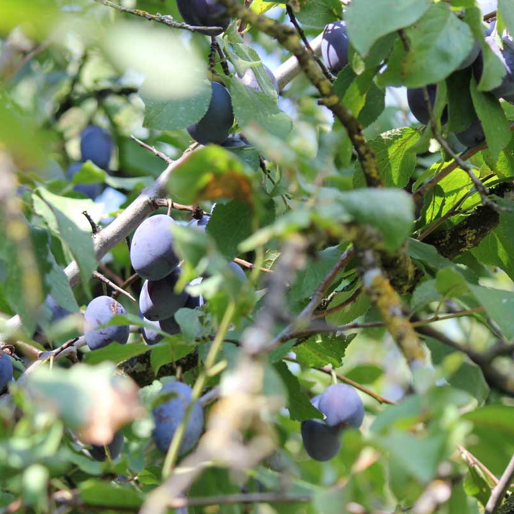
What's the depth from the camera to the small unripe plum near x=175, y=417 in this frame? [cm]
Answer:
Approximately 59.5 cm.
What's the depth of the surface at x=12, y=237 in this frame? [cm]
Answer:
Approximately 62.7 cm.
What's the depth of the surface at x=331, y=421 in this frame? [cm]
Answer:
Approximately 83.1 cm.
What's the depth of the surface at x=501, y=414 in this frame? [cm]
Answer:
Approximately 53.5 cm.
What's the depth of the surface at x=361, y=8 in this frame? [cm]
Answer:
Approximately 63.2 cm.
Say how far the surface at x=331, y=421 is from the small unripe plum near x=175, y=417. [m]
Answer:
Approximately 0.265 m.
